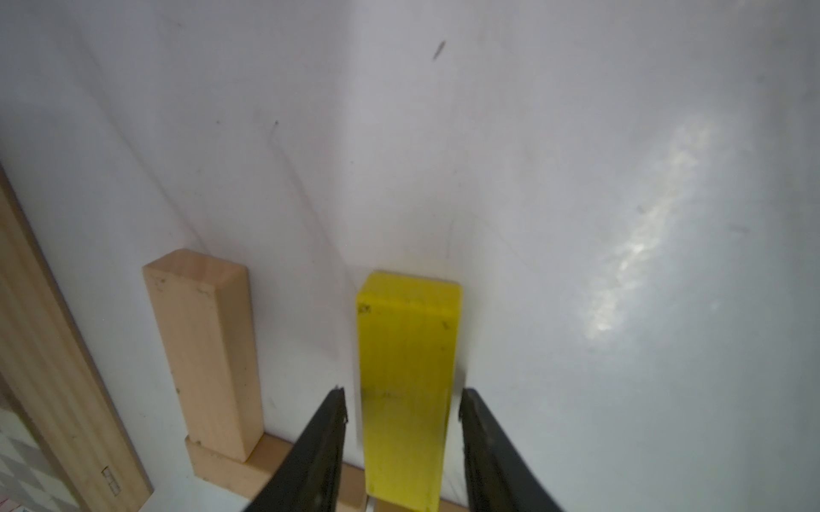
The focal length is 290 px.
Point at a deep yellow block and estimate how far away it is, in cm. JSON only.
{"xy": [408, 308], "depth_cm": 7.6}
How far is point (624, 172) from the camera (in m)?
0.066
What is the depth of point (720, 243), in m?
0.066
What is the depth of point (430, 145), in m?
0.073
